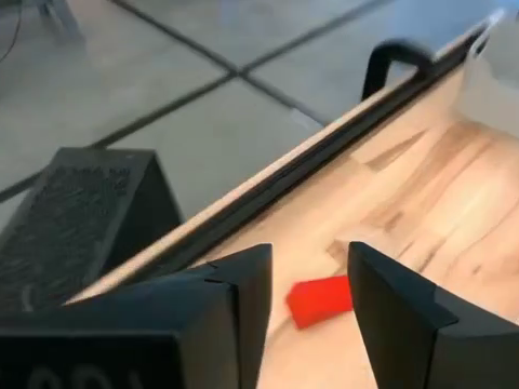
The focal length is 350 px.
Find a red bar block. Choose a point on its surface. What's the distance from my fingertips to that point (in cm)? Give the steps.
Where the fingertips would meet: at (309, 259), depth ≈ 11.0 cm
Red bar block: at (318, 298), depth ≈ 28.5 cm
Forward = object depth - fingertip depth = 28.5 - 11.0 = 17.5 cm
Right of the fingertips ≈ 2.4 cm
Down from the fingertips ≈ 6.3 cm
Distance = √(forward² + right² + down²) = √(17.5² + 2.4² + 6.3²) = 18.8 cm
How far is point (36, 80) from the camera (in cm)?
212.7
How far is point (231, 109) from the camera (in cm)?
184.6
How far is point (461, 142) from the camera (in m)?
0.41
